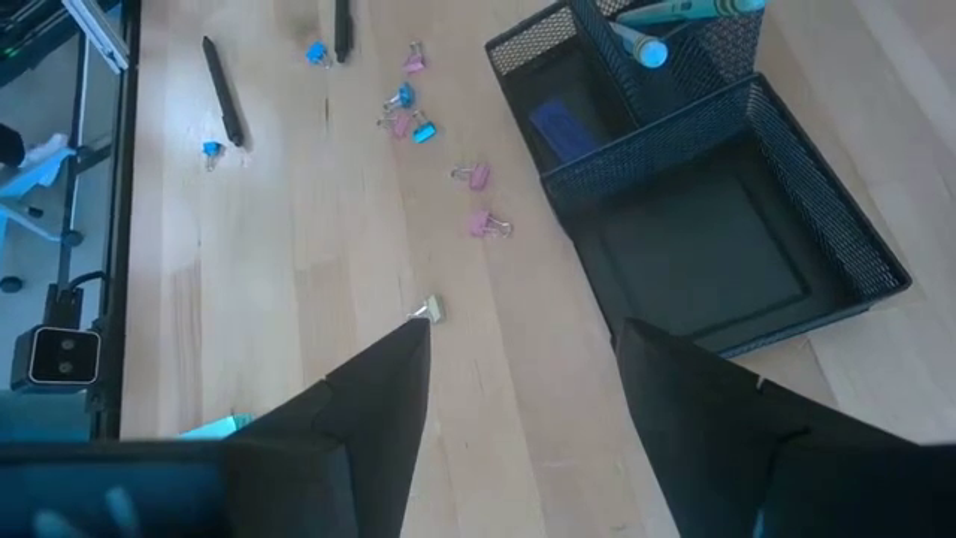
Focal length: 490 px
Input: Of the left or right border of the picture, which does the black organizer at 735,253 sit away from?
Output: left
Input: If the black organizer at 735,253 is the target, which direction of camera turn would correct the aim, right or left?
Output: right
